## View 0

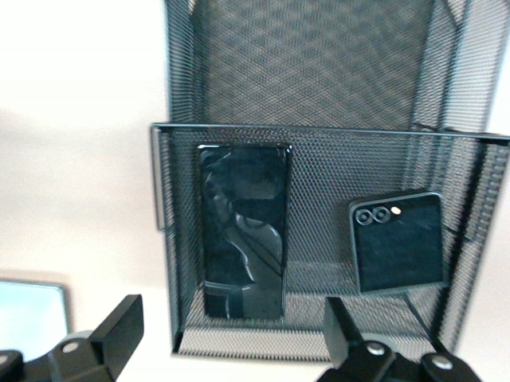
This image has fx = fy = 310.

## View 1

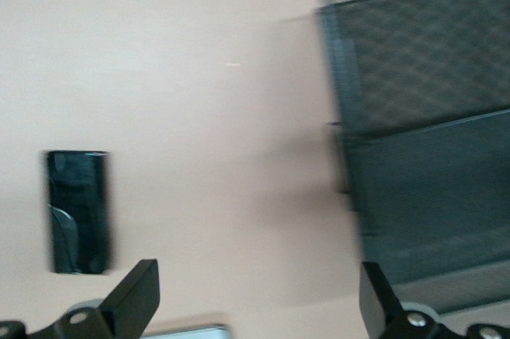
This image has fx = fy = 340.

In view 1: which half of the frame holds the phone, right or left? Left.
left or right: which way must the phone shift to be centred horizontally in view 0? Left.
